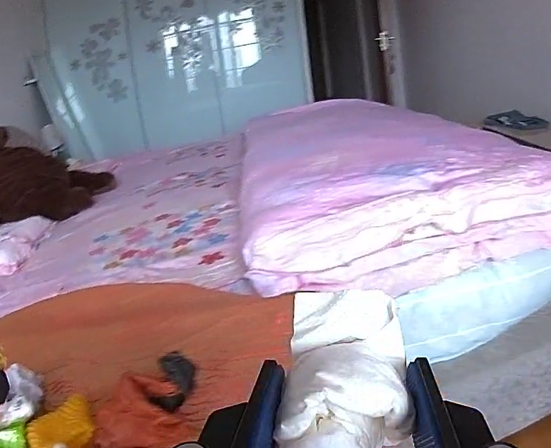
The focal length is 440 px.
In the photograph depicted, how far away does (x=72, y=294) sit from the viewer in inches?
24.05

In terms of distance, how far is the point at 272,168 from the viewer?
1085 millimetres

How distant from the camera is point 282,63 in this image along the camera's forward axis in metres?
3.61

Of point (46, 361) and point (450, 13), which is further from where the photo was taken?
point (450, 13)

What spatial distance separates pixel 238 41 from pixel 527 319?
3.35m

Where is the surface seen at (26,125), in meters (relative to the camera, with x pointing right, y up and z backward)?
(-1.875, 0.763, -2.848)

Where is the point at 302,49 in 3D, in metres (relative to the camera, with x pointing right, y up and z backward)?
(0.191, 1.501, -3.576)

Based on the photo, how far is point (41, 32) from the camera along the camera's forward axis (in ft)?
10.45

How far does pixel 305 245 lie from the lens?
2.503ft

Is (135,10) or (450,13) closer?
(450,13)

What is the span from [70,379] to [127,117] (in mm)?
3577

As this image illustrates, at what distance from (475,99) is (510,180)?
246.3 centimetres

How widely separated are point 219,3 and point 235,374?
3.65m

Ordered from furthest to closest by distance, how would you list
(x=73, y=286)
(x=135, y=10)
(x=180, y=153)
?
(x=135, y=10)
(x=180, y=153)
(x=73, y=286)

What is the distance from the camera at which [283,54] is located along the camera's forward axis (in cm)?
358.3

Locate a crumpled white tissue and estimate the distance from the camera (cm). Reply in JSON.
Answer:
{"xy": [343, 403], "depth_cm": 9.7}

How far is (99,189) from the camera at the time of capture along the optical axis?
70.73 inches

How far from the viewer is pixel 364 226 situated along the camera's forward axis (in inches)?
30.53
